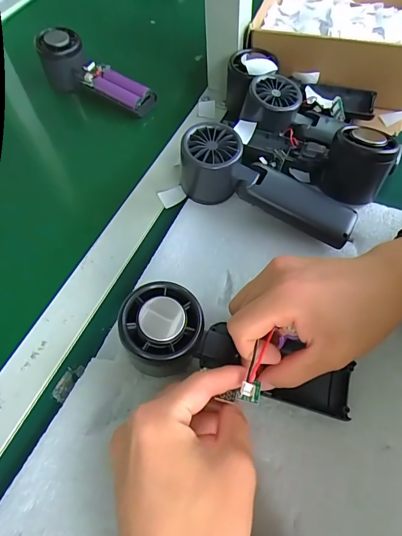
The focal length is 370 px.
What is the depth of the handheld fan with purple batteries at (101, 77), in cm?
45.6
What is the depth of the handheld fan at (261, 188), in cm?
33.2
